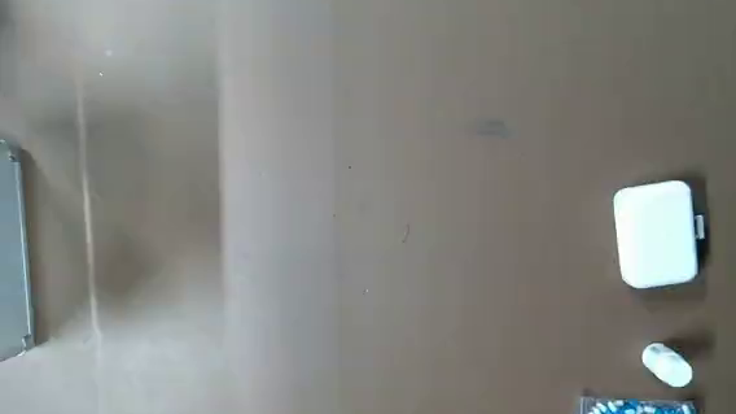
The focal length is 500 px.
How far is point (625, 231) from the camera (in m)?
0.53
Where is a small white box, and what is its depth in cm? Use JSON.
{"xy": [655, 212], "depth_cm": 51.6}
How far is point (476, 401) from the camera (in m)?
0.59
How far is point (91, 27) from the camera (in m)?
0.55
